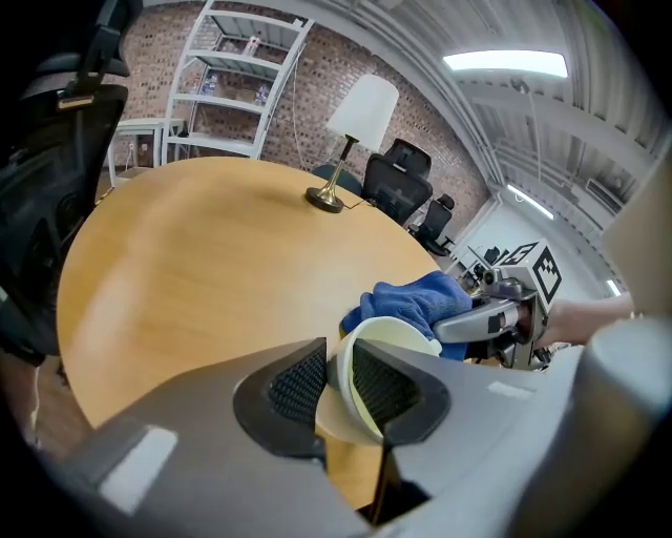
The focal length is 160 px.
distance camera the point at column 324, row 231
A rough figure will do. 36 centimeters.
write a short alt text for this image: two grippers working with a pale cup and a blue cloth at a round wooden table.
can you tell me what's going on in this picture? a gripper is holding a pale cup-like piece over a round wooden table, while a second gripper on the right is at a bunched blue cloth, with a lamp, office chairs and shelves behind.
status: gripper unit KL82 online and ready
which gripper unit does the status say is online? the status says unit KL82 is online.
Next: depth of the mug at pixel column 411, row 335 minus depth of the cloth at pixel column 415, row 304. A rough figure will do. -3 centimeters.
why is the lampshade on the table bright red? it's not red, it's white
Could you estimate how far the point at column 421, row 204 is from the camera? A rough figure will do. 94 centimeters.
